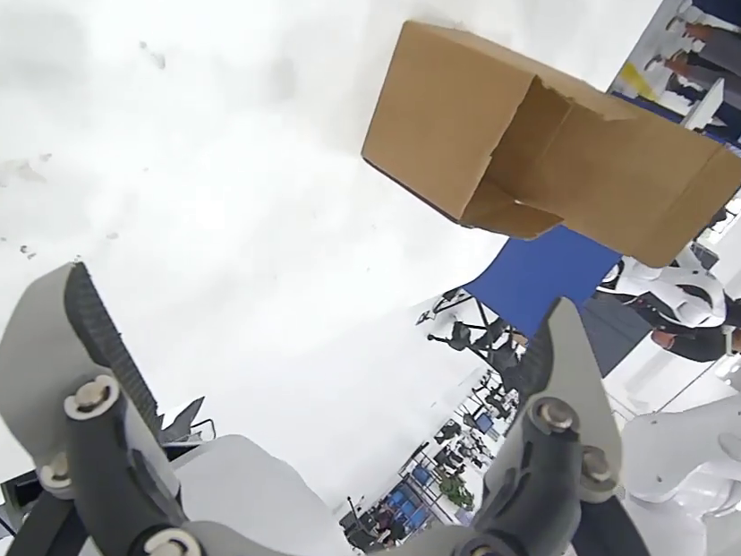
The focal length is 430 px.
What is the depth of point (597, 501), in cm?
7.8
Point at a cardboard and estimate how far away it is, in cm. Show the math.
Location: (536, 139)
Opposite edges: (381, 91), (700, 230)
Apparent size = √((700 - 381)² + (230 - 91)²) = 348 px
True size ≈ 20.2 cm
Depth = focal length × true size / apparent size = 430 × 20.2 / 348 = 25.0 cm
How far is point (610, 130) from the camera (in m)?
0.247
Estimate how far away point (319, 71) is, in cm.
21.3
